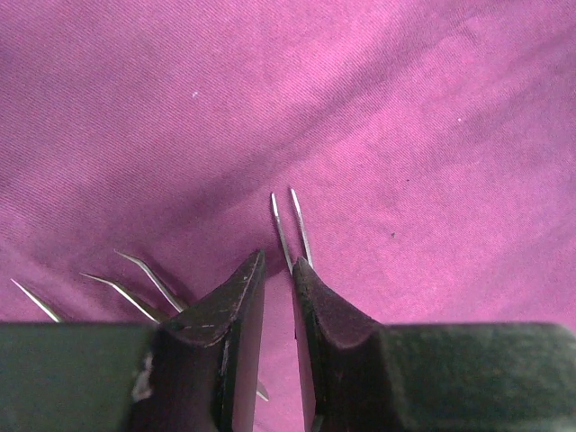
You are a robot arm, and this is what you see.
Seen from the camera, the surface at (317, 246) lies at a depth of fifteen centimetres.
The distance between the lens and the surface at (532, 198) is nineteen centimetres.
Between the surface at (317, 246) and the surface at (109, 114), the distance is nine centimetres.
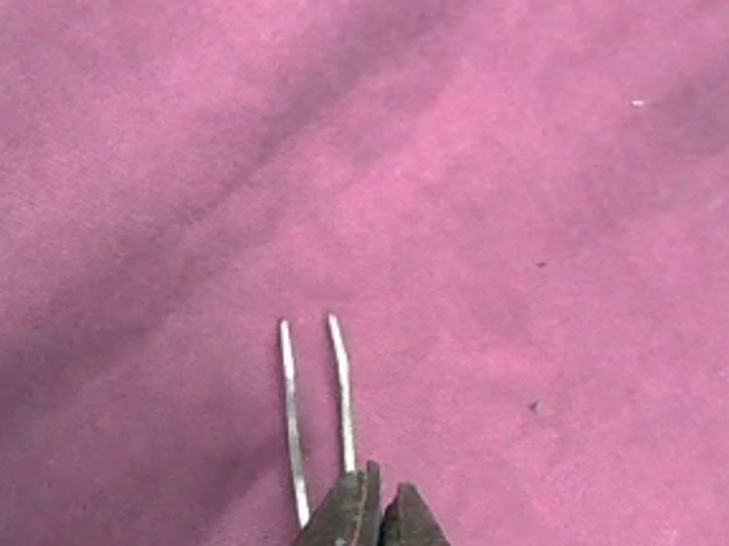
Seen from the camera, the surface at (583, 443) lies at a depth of nineteen centimetres.
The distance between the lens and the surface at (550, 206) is seventeen centimetres.
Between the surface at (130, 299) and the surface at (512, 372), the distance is seven centimetres.
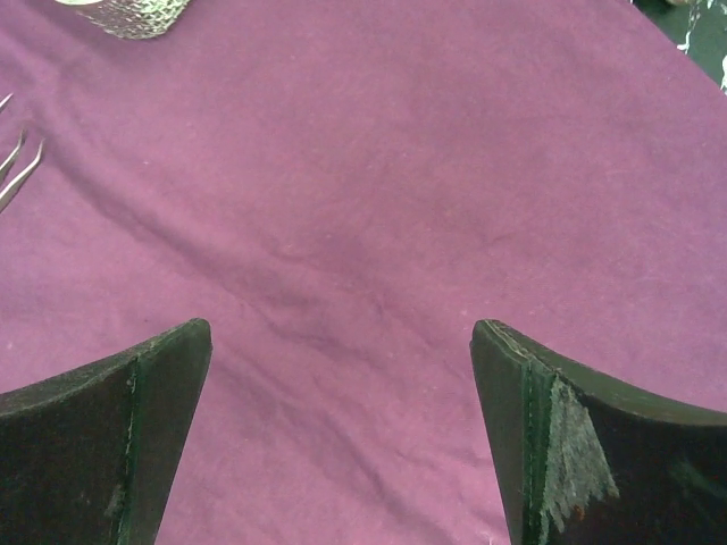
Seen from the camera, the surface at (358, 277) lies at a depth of twenty-eight centimetres.
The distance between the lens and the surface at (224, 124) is twenty-seven centimetres.
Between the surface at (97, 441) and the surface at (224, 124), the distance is twenty-two centimetres.
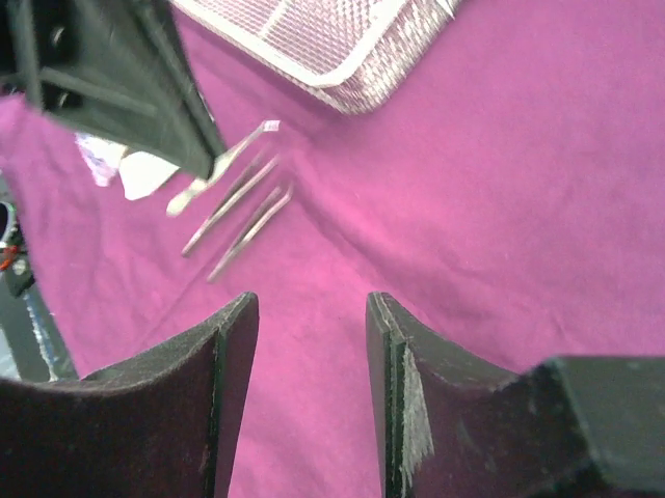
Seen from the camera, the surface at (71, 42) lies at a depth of seventeen centimetres.
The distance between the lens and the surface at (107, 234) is forty-four centimetres.
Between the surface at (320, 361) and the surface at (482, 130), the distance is twenty centimetres.
